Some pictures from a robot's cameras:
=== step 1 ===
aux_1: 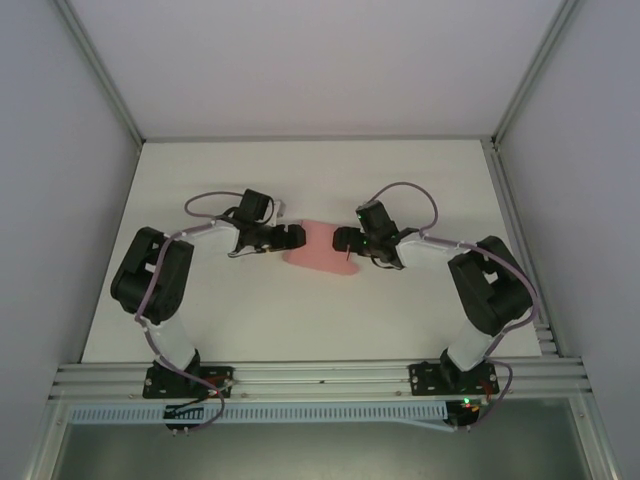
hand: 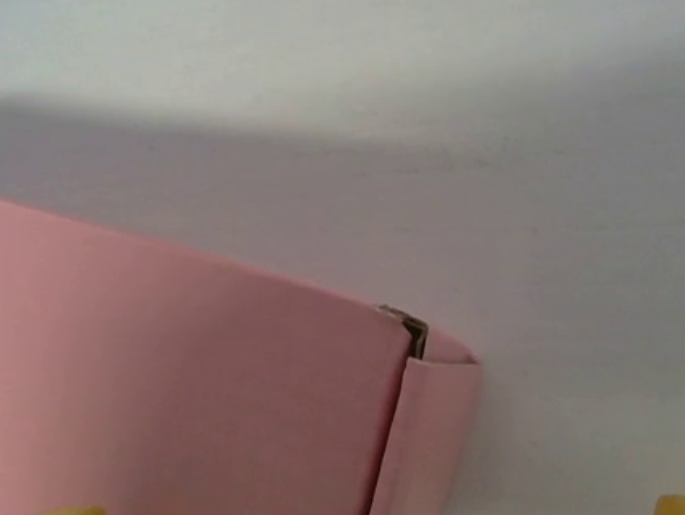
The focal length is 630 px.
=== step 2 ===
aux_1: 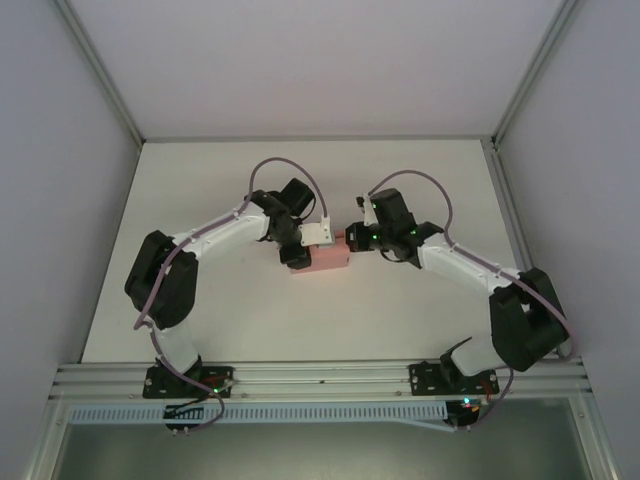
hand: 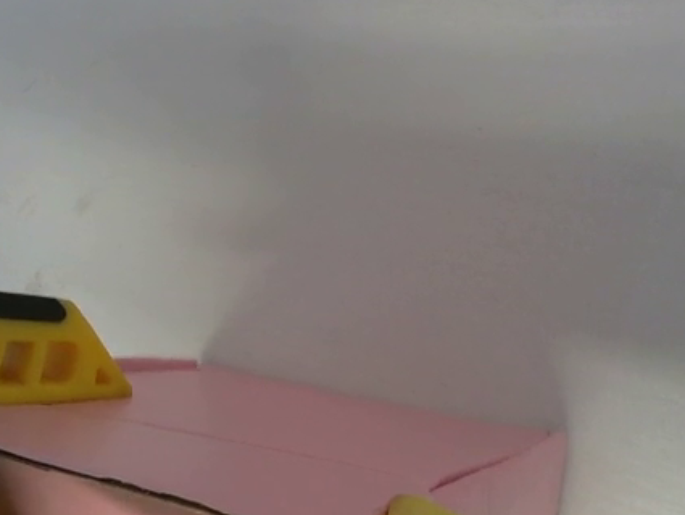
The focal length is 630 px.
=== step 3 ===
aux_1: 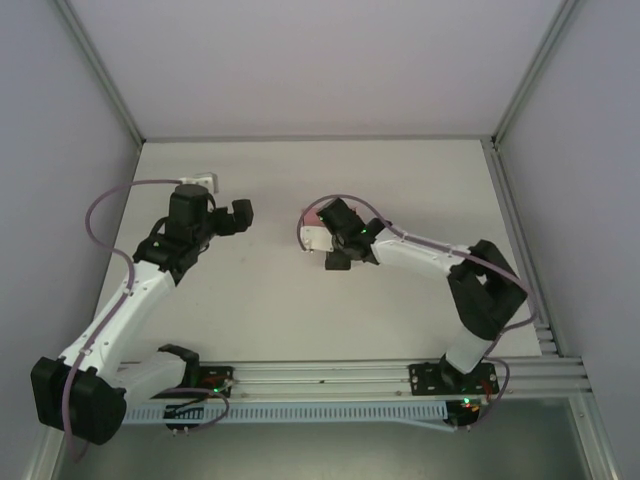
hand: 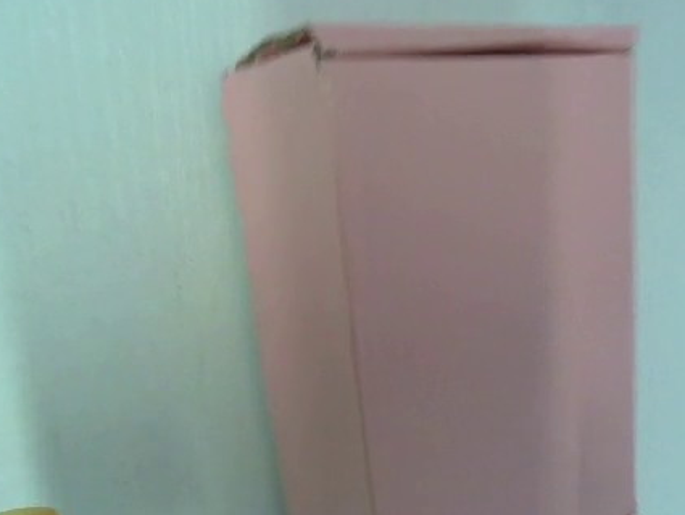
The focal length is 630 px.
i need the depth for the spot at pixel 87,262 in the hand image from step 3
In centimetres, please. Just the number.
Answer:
14.3
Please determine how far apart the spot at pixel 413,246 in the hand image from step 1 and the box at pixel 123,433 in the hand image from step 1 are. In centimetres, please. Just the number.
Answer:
6.2
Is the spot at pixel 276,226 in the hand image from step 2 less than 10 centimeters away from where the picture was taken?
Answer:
no
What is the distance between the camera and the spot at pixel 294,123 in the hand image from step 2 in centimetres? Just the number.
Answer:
26.4
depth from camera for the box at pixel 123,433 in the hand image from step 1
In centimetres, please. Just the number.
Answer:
9.8
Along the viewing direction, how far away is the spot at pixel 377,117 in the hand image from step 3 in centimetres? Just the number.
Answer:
11.7
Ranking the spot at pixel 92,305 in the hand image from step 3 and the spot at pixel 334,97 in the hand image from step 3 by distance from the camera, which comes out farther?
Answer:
spot at pixel 92,305 in the hand image from step 3
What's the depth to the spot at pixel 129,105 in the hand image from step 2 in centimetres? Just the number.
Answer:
32.2
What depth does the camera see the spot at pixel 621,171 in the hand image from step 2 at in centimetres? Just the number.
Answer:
19.2
